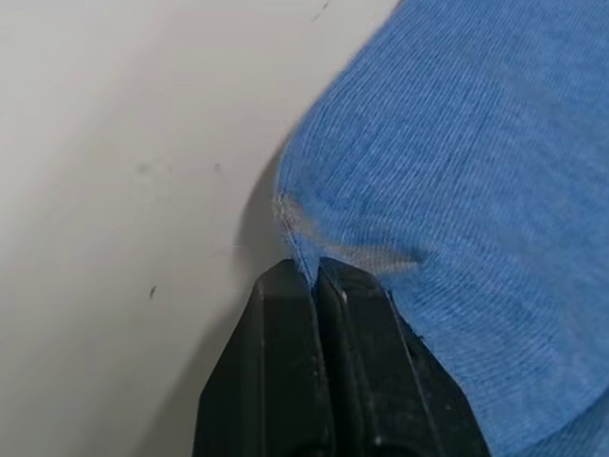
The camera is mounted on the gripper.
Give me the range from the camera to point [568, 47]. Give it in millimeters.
roughly 154 mm
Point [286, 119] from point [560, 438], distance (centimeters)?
roughly 8.8 cm
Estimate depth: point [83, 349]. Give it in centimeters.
roughly 10.2 cm
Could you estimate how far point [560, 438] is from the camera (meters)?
roughly 0.101 m
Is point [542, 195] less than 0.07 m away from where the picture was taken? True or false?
false
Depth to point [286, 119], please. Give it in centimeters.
roughly 13.4 cm
